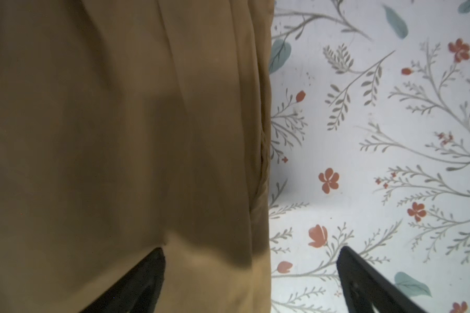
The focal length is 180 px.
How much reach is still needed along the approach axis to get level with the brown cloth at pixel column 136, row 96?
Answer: About 3.4 cm.
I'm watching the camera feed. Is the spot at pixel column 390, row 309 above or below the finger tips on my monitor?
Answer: The spot at pixel column 390, row 309 appears below the finger tips in the picture.
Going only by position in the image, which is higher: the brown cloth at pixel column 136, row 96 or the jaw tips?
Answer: In the image, the brown cloth at pixel column 136, row 96 appears higher than the jaw tips.
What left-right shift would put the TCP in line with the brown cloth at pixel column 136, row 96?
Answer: 5.8 cm left, more or less.
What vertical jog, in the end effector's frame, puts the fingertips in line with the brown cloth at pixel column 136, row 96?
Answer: Estimate: 7.3 cm up.
